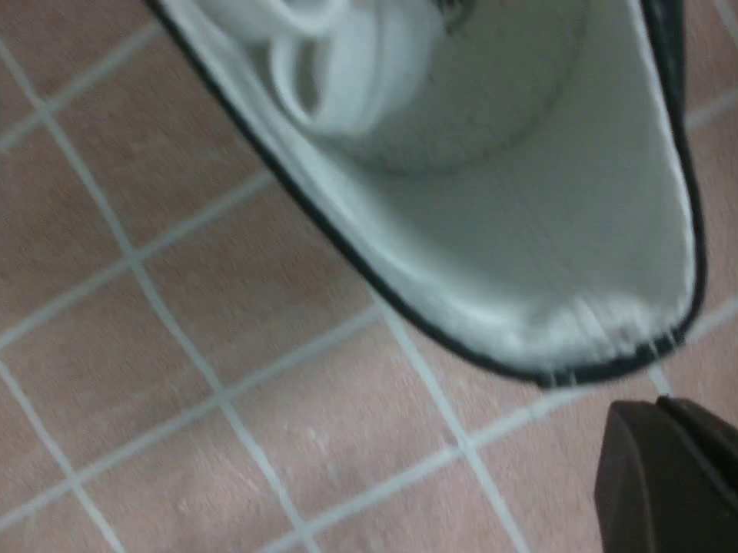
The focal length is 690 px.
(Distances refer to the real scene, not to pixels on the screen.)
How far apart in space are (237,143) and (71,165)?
0.043 m

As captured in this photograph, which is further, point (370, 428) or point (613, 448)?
point (370, 428)

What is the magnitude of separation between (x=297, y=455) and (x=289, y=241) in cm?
5.6

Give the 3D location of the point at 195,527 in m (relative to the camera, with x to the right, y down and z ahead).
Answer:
(-0.046, 0.067, 0.186)

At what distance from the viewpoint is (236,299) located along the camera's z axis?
0.581ft

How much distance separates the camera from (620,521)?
0.102 metres

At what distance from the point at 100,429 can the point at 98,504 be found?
21 mm

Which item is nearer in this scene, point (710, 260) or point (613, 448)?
point (613, 448)

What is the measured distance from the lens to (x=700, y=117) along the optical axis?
15.7 cm

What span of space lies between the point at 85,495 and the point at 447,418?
100 mm

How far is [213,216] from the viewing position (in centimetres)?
17.5

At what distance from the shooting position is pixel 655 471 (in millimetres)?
94

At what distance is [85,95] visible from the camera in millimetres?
174

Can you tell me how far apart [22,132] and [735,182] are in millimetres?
173

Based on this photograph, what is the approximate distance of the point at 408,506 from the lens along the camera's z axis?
17.8 cm

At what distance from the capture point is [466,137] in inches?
6.03

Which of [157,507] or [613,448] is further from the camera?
[157,507]

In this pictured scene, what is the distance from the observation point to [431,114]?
0.500 ft

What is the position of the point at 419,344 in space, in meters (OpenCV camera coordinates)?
(0.013, 0.017, 0.173)

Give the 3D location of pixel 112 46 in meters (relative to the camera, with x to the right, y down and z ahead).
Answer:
(-0.062, -0.056, 0.172)

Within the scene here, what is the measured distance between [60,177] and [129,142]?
21 millimetres
